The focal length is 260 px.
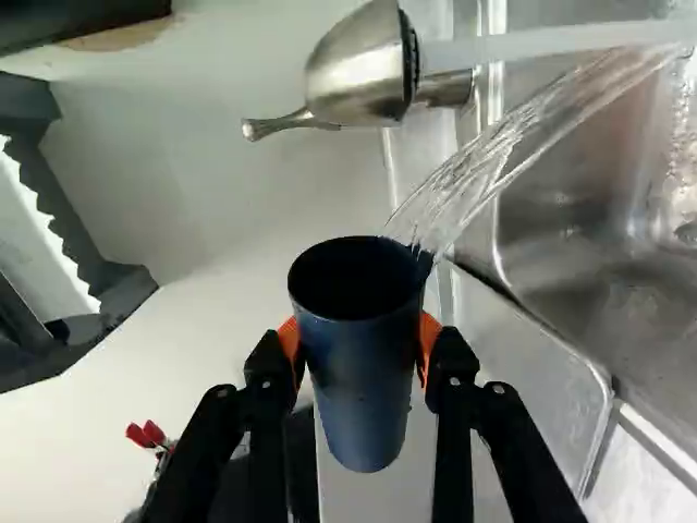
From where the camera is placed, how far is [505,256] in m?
0.355

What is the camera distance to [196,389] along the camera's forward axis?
1.805ft

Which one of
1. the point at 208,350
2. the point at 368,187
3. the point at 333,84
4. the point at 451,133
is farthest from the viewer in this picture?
the point at 208,350

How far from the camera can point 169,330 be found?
0.488 meters

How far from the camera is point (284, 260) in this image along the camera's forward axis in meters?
0.472

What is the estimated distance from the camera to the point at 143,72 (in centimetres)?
33.2

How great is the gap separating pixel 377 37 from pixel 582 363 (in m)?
0.284

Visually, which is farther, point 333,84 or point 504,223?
point 504,223

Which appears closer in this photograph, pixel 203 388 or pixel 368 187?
pixel 368 187

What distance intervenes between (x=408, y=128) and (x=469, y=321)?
14.10 inches

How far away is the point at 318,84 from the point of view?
5.52 inches

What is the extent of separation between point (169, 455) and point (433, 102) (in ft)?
2.321

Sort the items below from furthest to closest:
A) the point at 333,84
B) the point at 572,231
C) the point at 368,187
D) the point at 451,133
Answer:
the point at 368,187, the point at 451,133, the point at 572,231, the point at 333,84

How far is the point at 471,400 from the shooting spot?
117mm

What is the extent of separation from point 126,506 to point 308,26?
114.8 cm

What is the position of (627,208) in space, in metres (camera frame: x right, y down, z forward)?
(0.345, -0.082, 0.326)

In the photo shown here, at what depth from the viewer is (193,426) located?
0.346 feet

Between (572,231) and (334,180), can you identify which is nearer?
(572,231)

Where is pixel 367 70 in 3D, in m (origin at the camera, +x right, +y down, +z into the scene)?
(0.004, -0.089, 0.113)

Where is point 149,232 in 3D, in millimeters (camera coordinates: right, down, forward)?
(-334, -64, 414)

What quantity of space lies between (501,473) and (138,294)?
495 mm

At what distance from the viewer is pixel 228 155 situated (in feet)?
1.278

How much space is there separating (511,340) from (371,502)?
30.1 centimetres
